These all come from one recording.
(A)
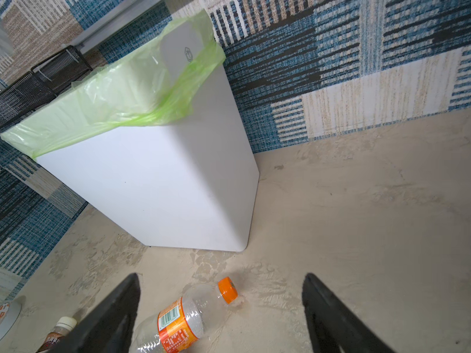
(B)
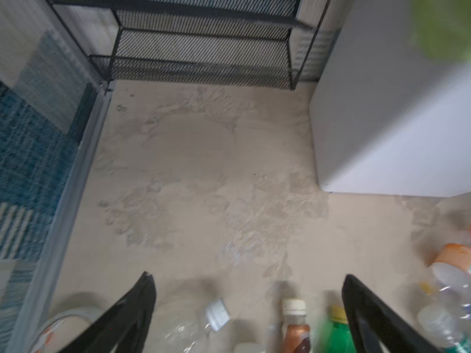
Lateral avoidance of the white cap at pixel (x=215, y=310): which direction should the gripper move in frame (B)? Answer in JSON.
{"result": "right"}
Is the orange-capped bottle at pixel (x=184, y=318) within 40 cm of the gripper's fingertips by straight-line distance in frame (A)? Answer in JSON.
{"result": true}
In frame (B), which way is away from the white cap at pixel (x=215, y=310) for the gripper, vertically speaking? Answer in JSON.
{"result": "up"}
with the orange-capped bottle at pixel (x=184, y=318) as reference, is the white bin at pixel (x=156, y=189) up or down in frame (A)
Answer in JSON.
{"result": "up"}
